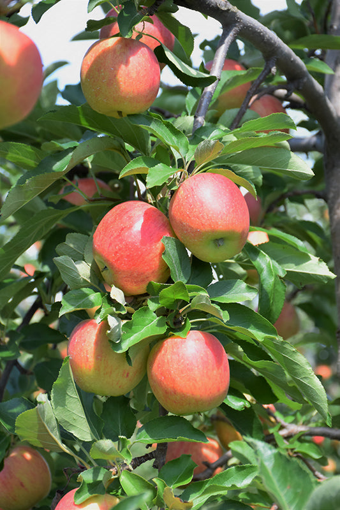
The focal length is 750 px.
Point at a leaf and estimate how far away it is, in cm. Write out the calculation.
Pixel: (70, 405)
Edge pixels: (64, 360), (82, 440)
Size in pixels = sqrt((82 - 64)**2 + (440 - 360)**2) = 82 px
True size ~ 7.0 cm
Distance = focal length * true size / size in pixels = 750 * 7.0 / 82 = 64.0 cm
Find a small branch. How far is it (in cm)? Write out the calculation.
Pixel: (214, 72)
Edge pixels: (194, 132), (232, 25)
Size in pixels = sqrt((232 - 194)**2 + (132 - 25)**2) = 114 px
True size ~ 11.0 cm
Distance = focal length * true size / size in pixels = 750 * 11.0 / 114 = 72.4 cm
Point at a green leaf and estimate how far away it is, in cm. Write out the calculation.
Pixel: (274, 161)
Edge pixels: (230, 156), (312, 171)
Size in pixels = sqrt((312 - 230)**2 + (171 - 156)**2) = 83 px
True size ~ 7.5 cm
Distance = focal length * true size / size in pixels = 750 * 7.5 / 83 = 67.8 cm
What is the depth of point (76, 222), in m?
0.868
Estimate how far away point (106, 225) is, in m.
0.649
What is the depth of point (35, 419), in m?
0.609
